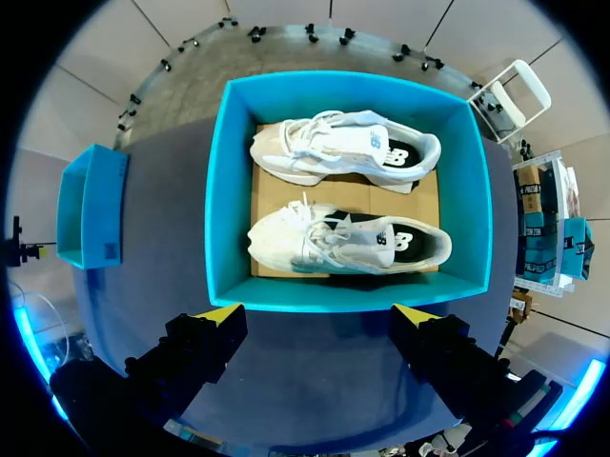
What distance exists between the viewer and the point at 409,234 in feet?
0.942

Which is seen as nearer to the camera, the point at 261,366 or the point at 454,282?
the point at 454,282

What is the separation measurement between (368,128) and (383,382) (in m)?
0.500

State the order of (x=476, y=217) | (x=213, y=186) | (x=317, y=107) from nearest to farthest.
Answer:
1. (x=213, y=186)
2. (x=476, y=217)
3. (x=317, y=107)

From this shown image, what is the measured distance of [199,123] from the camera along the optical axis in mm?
339

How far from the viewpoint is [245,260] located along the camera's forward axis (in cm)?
31.1

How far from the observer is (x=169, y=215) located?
34.0 centimetres

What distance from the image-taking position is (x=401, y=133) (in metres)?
0.262

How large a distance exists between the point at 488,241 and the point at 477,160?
121 millimetres

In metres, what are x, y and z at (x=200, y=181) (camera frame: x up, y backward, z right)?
(0.106, -0.341, -0.234)

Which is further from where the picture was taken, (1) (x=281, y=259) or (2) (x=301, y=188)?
(2) (x=301, y=188)

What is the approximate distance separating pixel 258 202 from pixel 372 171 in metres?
0.195

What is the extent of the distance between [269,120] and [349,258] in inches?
11.07

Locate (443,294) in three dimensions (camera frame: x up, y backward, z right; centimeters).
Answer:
(-7.5, -20.8, 15.6)

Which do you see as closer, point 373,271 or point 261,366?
point 373,271

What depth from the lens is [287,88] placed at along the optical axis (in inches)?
9.01

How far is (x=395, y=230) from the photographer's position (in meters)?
0.291

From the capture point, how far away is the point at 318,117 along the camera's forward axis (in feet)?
0.760

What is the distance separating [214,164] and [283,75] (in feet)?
0.488

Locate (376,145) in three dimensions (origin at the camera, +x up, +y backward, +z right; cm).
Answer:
(11.9, -24.1, 7.6)

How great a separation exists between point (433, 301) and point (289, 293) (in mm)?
180

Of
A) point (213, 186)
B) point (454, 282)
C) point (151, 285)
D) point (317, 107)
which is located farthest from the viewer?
point (151, 285)

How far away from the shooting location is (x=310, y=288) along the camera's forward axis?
0.880 ft
